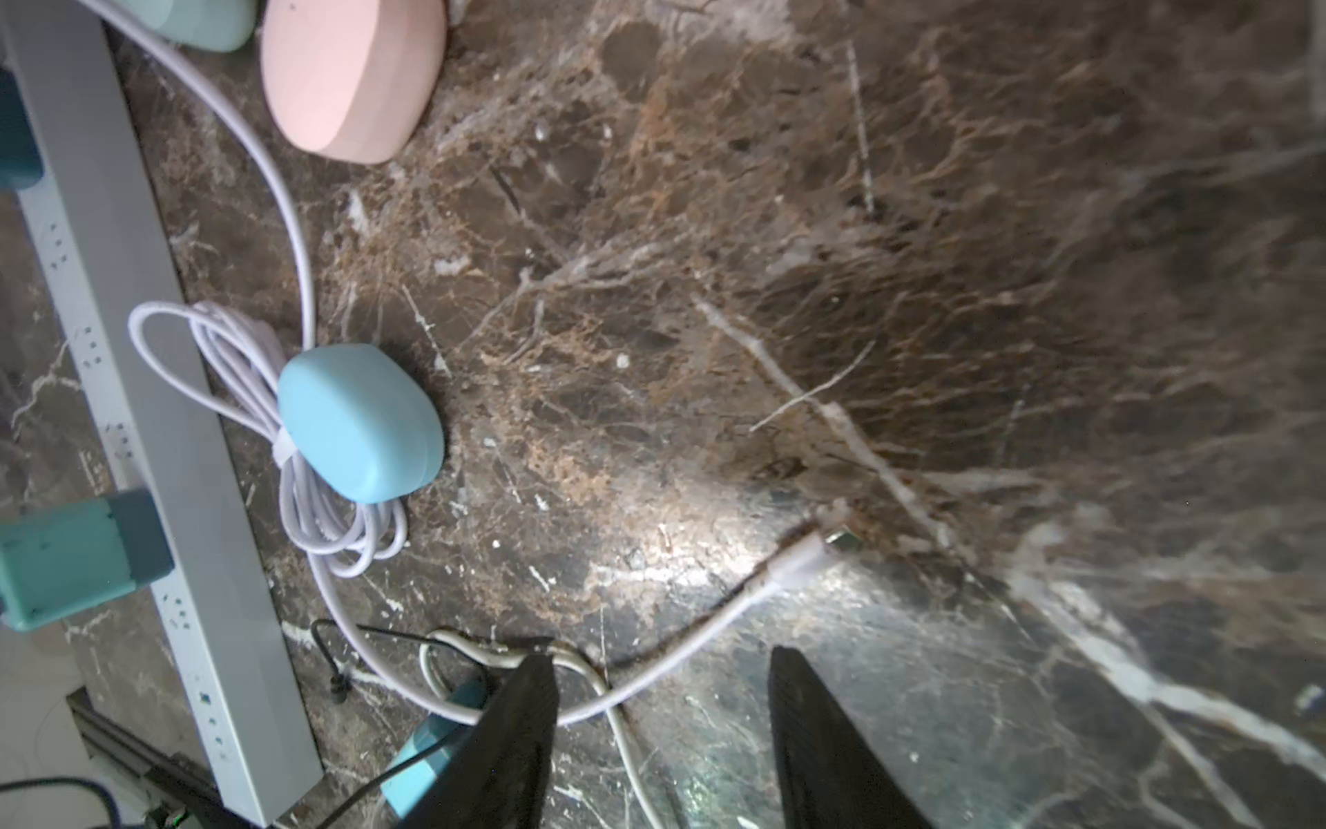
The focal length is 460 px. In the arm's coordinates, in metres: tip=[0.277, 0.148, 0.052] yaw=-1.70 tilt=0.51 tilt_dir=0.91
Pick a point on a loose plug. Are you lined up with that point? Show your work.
Loose plug: pixel (812, 557)
Going straight down, the gripper lands at: (728, 572)
Offset right in the picture ≈ 0.023 m
Offset up in the picture ≈ 0.014 m
Picture right, in the arm's axes = (cos(yaw), sin(yaw)) = (cos(-1.70), sin(-1.70)) = (-0.129, -0.992)
Picture up, in the arm's axes = (-sin(yaw), cos(yaw)) = (0.992, -0.129)
Move = offset right · picture right + offset up · picture up = 0.023 · (-0.129, -0.992) + 0.014 · (0.992, -0.129) = (0.011, -0.025) m
Goal = tip + move = (0.277, 0.148) + (0.011, -0.025) = (0.288, 0.123) m
Distance to move = √(0.011² + (-0.025)²) = 0.027 m
Lined up (within 0.02 m)? 0.027 ≥ 0.02, so no
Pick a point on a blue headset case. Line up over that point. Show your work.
Blue headset case: pixel (358, 424)
Going straight down, the gripper lands at: (728, 572)
Offset right in the picture ≈ -0.113 m
Offset up in the picture ≈ 0.035 m
Picture right, in the arm's axes = (cos(yaw), sin(yaw)) = (cos(-1.70), sin(-1.70)) = (-0.129, -0.992)
Picture up, in the arm's axes = (-sin(yaw), cos(yaw)) = (0.992, -0.129)
Move = offset right · picture right + offset up · picture up = -0.113 · (-0.129, -0.992) + 0.035 · (0.992, -0.129) = (0.049, 0.108) m
Goal = tip + move = (0.277, 0.148) + (0.049, 0.108) = (0.326, 0.256) m
Distance to move = √(0.049² + 0.108²) = 0.119 m
Lined up to begin with (within 0.02 m)? 0.119 ≥ 0.02, so no
